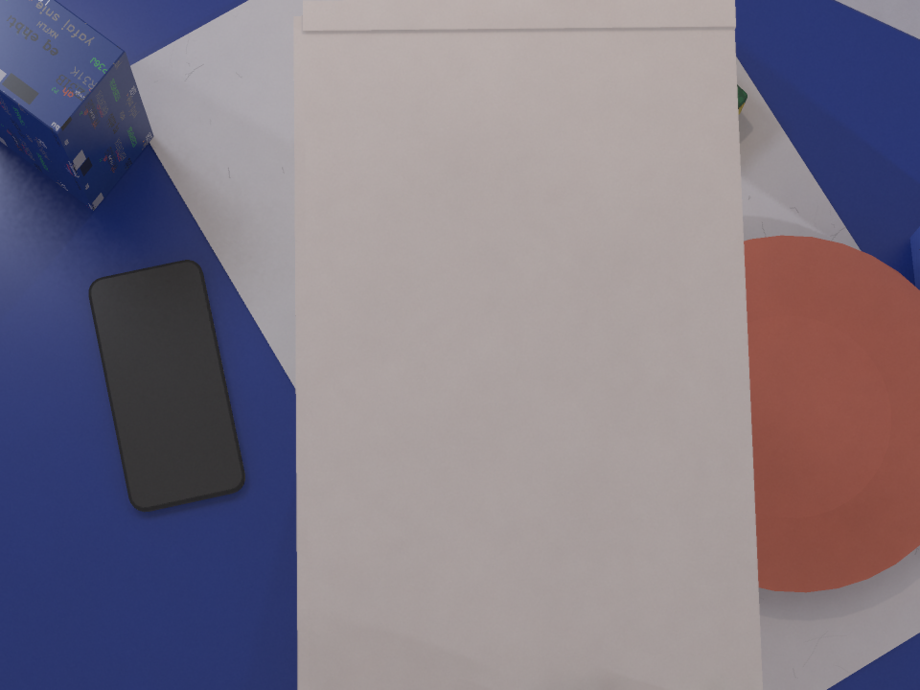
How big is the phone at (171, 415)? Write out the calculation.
Physical size ≈ 14.7 cm
Edge pixels: (141, 269), (190, 502)
Apparent size = √((190 - 141)² + (502 - 269)²) = 238 px
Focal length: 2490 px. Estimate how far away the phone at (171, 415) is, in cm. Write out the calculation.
Distance = focal length × physical size / apparent size = 2490 × 14.7 / 238 = 153.8 cm
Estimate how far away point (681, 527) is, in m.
0.911
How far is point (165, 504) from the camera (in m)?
1.499
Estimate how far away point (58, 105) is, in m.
1.376
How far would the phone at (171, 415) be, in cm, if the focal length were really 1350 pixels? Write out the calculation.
Distance = focal length × physical size / apparent size = 1350 × 14.7 / 238 = 83.4 cm
